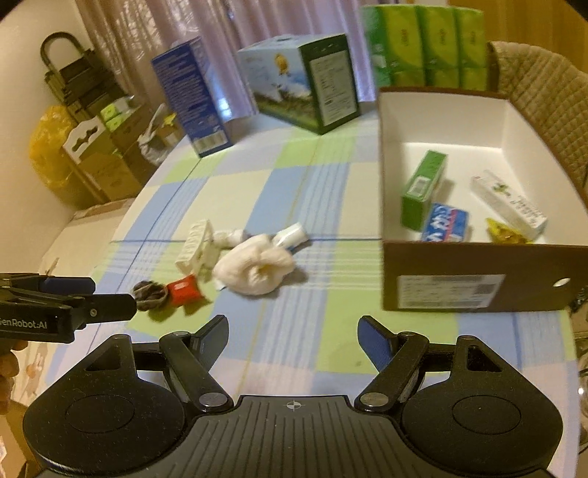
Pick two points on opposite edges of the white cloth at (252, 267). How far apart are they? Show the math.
Physical size ≈ 7.4 cm
Edges: (232, 289), (274, 245)
Size in pixels = √((274 − 232)² + (289 − 245)²) = 61 px
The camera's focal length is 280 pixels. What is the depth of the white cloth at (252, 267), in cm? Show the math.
Distance = focal length × physical size / size in pixels = 280 × 7.4 / 61 = 34.0 cm
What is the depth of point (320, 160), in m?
0.492
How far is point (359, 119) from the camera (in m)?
0.559
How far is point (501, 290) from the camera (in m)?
0.209
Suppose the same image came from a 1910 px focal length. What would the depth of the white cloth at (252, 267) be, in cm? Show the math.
Distance = focal length × physical size / size in pixels = 1910 × 7.4 / 61 = 231.7 cm
